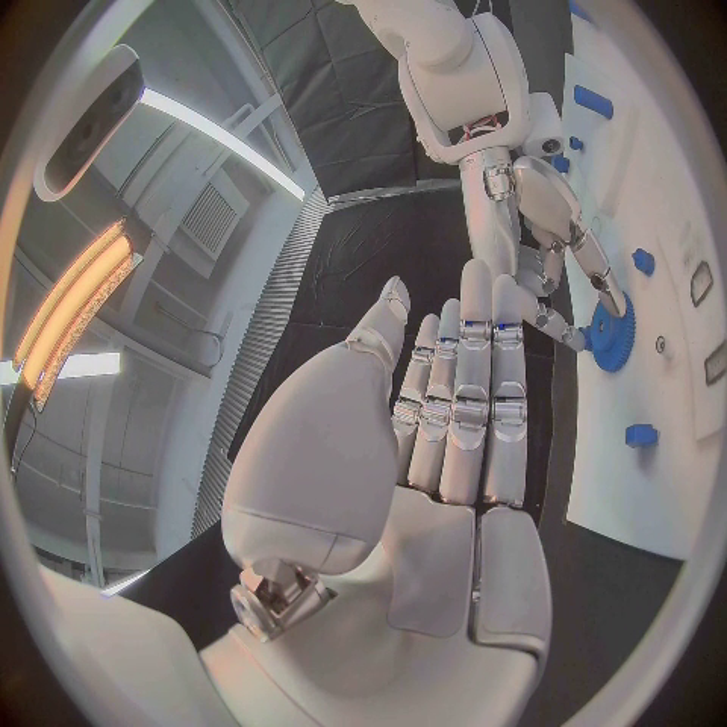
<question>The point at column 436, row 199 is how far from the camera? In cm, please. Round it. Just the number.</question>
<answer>96</answer>
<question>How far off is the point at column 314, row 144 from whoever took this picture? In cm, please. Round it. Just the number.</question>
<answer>94</answer>
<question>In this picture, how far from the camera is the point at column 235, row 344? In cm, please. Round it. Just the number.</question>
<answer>150</answer>
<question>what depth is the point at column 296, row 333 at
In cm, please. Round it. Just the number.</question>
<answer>113</answer>
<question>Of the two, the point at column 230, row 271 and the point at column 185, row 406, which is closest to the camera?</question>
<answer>point at column 185, row 406</answer>
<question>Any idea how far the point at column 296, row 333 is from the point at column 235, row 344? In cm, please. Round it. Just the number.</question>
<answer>78</answer>
